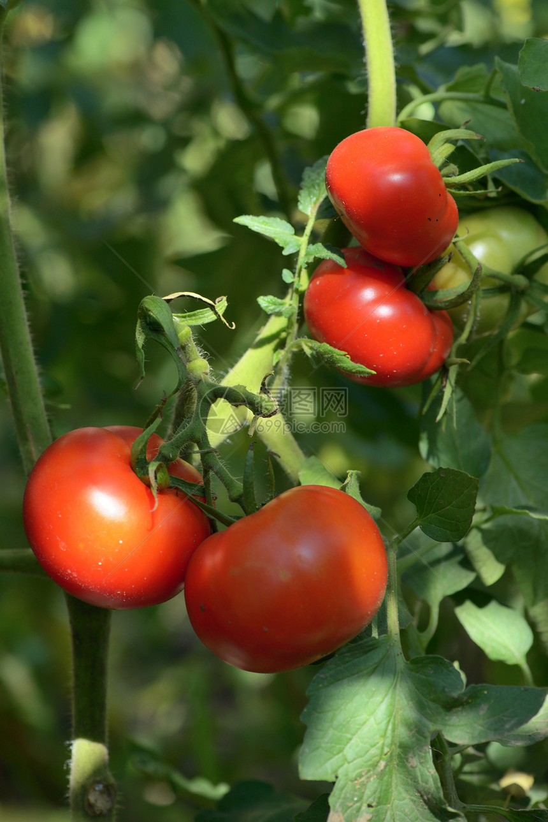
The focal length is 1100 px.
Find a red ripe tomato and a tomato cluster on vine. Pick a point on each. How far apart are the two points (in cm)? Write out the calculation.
Red ripe tomato: at (287, 580), depth ~ 37.3 cm
Tomato cluster on vine: at (220, 574), depth ~ 37.9 cm
Gap in the image plane ~ 2.3 cm
Depth gap = 37.9 - 37.3 = 0.6 cm
Distance = sqrt(gap in the image plane**2 + depth gap**2) = sqrt(2.3**2 + 0.6**2) = 2.4 cm
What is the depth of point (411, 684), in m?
0.41
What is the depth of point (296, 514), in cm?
38.1
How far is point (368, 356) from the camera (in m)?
0.43
